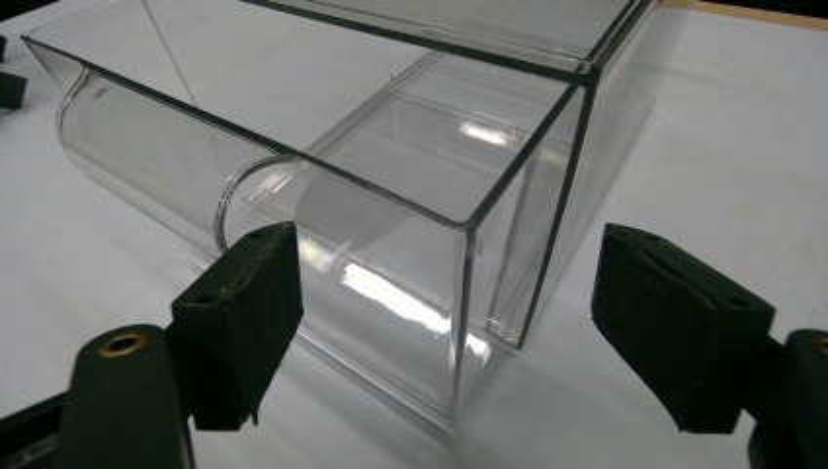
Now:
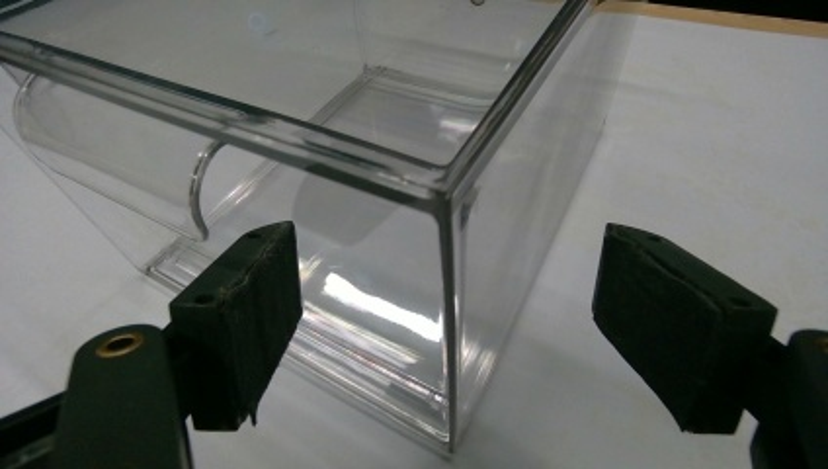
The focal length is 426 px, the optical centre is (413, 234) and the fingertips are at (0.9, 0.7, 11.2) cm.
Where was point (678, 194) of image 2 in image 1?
[720, 167]
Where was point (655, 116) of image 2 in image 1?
[702, 99]
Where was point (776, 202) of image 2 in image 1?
[811, 176]
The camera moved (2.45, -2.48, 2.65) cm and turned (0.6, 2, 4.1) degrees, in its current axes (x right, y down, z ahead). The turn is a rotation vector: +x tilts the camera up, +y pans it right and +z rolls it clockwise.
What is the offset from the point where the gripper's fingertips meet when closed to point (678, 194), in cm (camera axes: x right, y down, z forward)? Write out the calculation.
Same point in image 1: (720, 167)
Lens distortion: small
With the camera's turn undone = (720, 167) rotated by (-0.6, -2, -4.1) degrees = (692, 152)
Parallax in y = 152 - 194 = -42 px
Pixels from centre = 152 - 234 = -82 px
Depth = (focal length · move down - pixels from centre · move ahead) / parallax = (426 · (-2.48) - (-82) · 2.65) / (-42) = (-1056.48 - (-217.3)) / (-42) = -839.18 / (-42) = 20.0 cm
Right of the camera = (x - centre x) · depth / focal length = (678 - 413) · 20.0 / 426 = 12.4 cm
Down from the camera = (y - centre y) · depth / focal length = (194 - 234) · 20.0 / 426 = -1.9 cm
From the fingertips = (right, down, depth) - fingertips = (12.4, -1.9, 20.0) - (0.9, 0.7, 11.2) = (11.5, -2.6, 8.8) cm
Would the fingertips close on that exact spot? no
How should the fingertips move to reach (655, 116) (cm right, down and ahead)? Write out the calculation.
Same point in image 1: (702, 99)
Lens distortion: small
With the camera's turn undone = (702, 99) rotated by (-0.6, -2, -4.1) degrees = (670, 88)
Parallax in y = 88 - 116 = -28 px
Pixels from centre = 88 - 234 = -146 px
Depth = (focal length · move down - pixels from centre · move ahead) / parallax = (426 · (-2.48) - (-146) · 2.65) / (-28) = (-1056.48 - (-386.9)) / (-28) = -669.58 / (-28) = 23.9 cm
Right of the camera ≈ 13.7 cm
Down from the camera ≈ -6.7 cm
From the fingertips = (right, down, depth) - fingertips = (13.7, -6.7, 23.9) - (0.9, 0.7, 11.2) = (12.8, -7.4, 12.7) cm
Would the fingertips close on that exact spot? no
